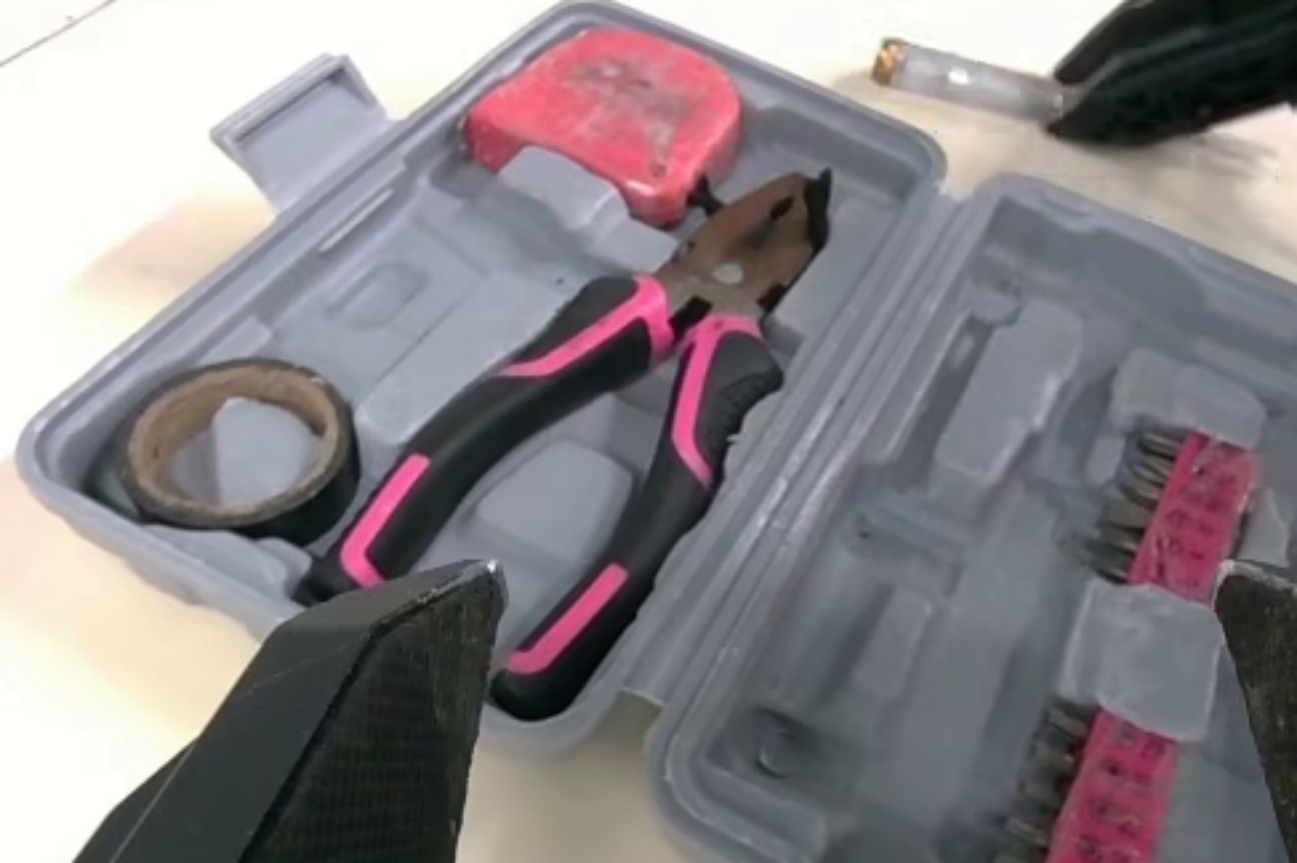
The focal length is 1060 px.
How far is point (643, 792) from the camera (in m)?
0.185
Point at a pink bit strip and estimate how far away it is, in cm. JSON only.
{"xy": [400, 483], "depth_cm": 19.6}
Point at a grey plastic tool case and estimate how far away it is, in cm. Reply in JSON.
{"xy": [856, 643], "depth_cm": 20.0}
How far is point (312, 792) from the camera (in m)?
0.064
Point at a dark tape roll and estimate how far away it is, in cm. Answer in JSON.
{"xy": [182, 408], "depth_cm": 20.7}
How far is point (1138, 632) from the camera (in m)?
0.205
